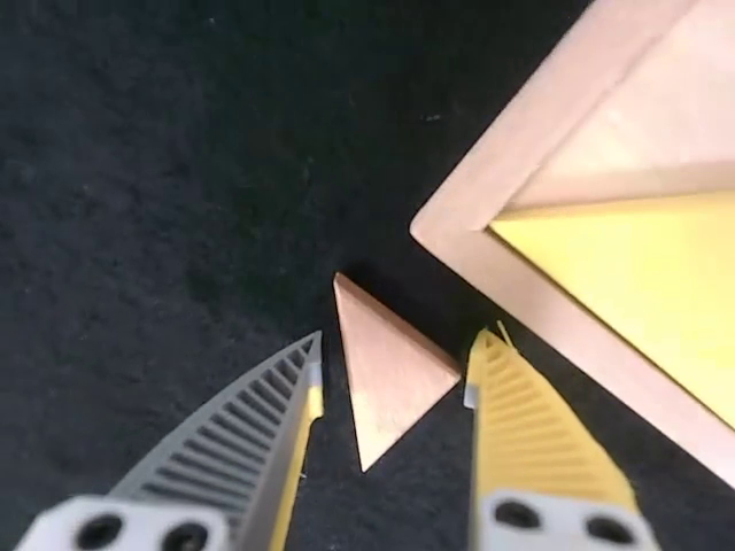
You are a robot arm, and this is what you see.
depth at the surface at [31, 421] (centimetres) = 15.0
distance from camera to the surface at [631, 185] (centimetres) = 10.2
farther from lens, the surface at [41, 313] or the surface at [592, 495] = surface at [41, 313]
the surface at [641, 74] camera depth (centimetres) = 9.4
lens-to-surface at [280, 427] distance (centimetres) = 9.5
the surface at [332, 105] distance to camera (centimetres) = 10.6
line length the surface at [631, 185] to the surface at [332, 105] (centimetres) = 6.1
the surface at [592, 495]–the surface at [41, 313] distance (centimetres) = 13.2
